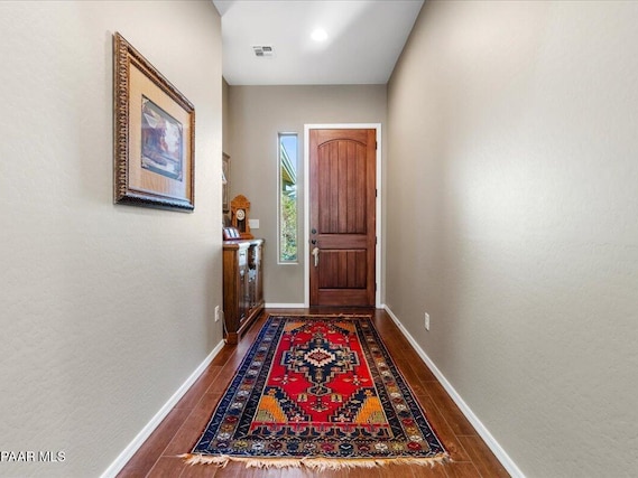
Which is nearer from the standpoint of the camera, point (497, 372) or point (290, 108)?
point (497, 372)

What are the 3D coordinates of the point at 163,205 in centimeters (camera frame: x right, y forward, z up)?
(-82, 176, 18)

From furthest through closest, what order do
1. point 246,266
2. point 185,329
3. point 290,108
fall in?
point 290,108
point 246,266
point 185,329

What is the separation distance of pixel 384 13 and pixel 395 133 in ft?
4.04

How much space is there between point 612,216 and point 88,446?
6.11 ft

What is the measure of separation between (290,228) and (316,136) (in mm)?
1228

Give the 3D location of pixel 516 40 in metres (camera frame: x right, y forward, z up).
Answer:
(0.80, 1.39, 0.81)

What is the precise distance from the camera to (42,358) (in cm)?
103

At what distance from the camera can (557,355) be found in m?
1.15

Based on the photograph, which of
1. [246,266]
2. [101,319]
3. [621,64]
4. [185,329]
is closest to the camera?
[621,64]

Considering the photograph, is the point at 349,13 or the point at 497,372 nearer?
the point at 497,372

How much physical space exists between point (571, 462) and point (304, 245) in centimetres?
347

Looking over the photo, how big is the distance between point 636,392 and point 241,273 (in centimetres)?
273

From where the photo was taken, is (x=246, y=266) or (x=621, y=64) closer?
(x=621, y=64)

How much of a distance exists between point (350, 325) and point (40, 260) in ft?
9.62

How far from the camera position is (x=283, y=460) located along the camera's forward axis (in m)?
1.49

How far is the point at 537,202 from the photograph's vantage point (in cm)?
127

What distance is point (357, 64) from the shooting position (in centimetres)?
373

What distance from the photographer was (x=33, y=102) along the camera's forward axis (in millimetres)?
992

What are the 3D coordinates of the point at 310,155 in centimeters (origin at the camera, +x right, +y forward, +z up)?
(-11, 430, 107)

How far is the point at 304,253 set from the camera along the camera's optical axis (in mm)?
4361

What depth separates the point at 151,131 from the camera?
5.51 ft

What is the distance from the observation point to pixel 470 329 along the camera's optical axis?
6.00ft
